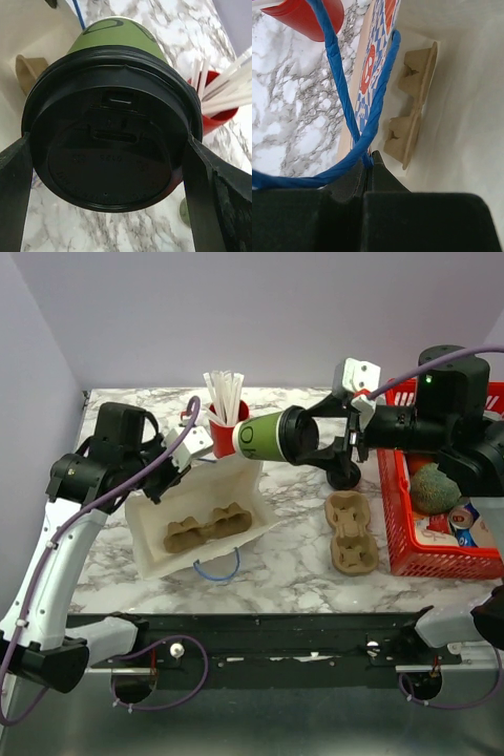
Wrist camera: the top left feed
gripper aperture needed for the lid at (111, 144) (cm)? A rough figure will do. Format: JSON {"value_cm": 8}
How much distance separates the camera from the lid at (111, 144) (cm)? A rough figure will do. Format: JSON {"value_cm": 14}
